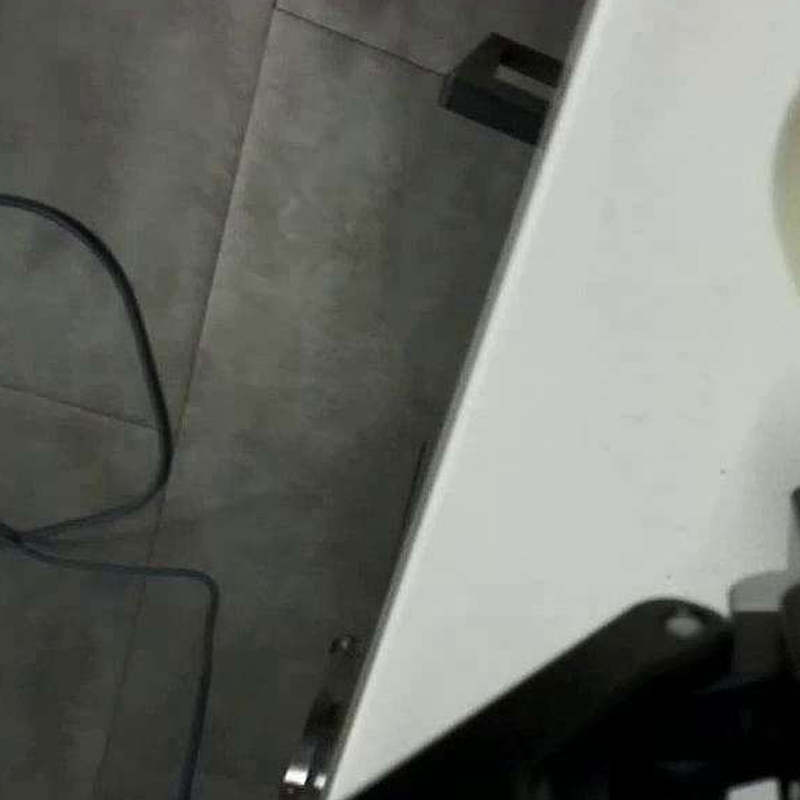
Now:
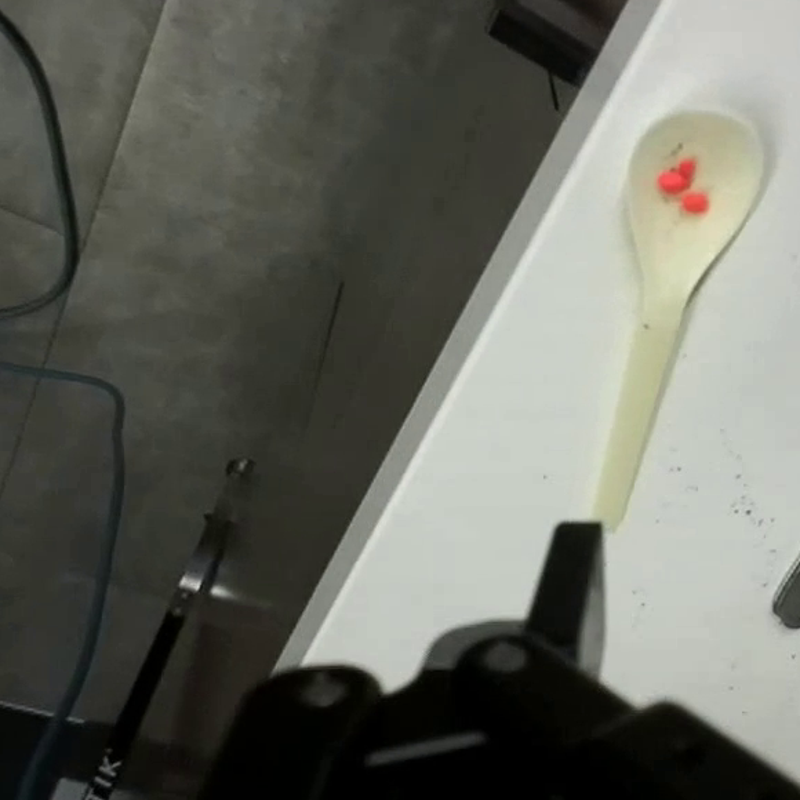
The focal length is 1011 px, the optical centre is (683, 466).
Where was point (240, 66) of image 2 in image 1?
[309, 244]
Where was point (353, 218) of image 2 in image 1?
[433, 377]
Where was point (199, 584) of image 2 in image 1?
[304, 776]
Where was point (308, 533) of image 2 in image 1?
hidden
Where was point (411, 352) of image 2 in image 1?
hidden
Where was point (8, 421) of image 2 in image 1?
[119, 622]
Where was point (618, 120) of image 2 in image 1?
[572, 156]
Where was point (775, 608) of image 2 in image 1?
out of view
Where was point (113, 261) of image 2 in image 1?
[206, 450]
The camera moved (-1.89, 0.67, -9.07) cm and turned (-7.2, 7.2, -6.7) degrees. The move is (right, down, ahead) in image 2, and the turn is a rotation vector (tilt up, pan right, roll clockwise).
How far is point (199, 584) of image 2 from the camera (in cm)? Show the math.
Match in image 1: (304, 776)
Lens distortion: small
Corrected for the turn = (304, 776) rotated by (7.2, -7.2, 6.7) degrees = (136, 601)
Disparity in x = 136 − 199 = -63 px
Pixels from centre = 136 − 683 = -547 px
Depth = (focal length × move right − pixels from centre × move ahead) ÷ disparity = (1011 × (-1.89) − (-547) × (-9.07)) ÷ (-63) = (-1910.79 − 4961.29) ÷ (-63) = -6872.08 ÷ (-63) = 109.1 cm
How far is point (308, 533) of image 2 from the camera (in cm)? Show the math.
Match in image 1: hidden, so can't triangulate
Depth ≈ 124.4 cm
